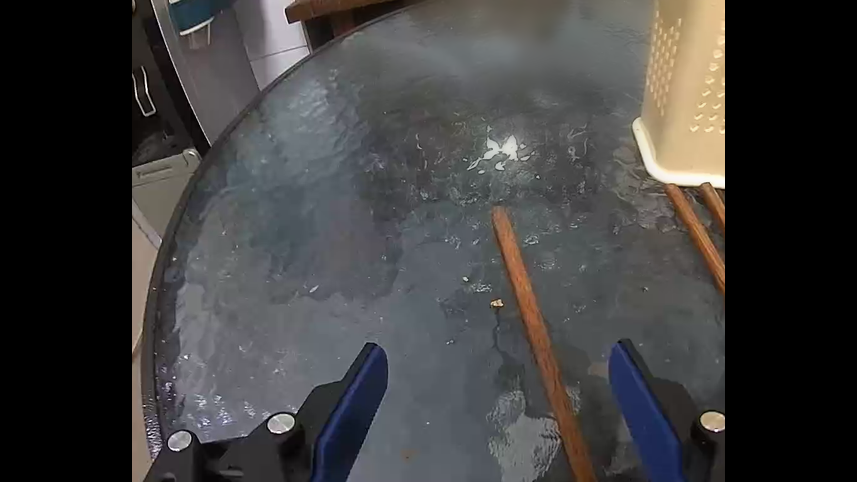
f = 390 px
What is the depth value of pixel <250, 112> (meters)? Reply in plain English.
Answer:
In this image, the depth of pixel <250, 112> is roughly 0.325 m.
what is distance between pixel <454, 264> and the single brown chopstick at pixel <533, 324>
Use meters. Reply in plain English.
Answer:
The segment joining pixel <454, 264> and the single brown chopstick at pixel <533, 324> has a length of 0.046 m.
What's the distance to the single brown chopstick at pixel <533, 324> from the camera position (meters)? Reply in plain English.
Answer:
From the viewpoint of this photo, the single brown chopstick at pixel <533, 324> is 0.146 m away.
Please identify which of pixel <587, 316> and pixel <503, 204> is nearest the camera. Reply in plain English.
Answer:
From the camera's viewpoint, the closer of pixel <587, 316> and pixel <503, 204> is pixel <587, 316>.
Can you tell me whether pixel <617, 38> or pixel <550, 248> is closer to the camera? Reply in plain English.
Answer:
Between pixel <617, 38> and pixel <550, 248>, the one closer to the camera is pixel <550, 248>.
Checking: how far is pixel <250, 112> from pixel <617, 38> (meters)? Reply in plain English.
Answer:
In the real scene, pixel <250, 112> and pixel <617, 38> are separated by 0.363 m, point to point.
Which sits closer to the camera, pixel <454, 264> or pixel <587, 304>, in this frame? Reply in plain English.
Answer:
Comparing how far pixel <454, 264> and pixel <587, 304> are from the camera, the nearer is pixel <587, 304>.
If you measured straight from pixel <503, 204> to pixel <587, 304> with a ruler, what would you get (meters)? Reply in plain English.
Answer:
The straight-line distance between pixel <503, 204> and pixel <587, 304> is 0.068 m.
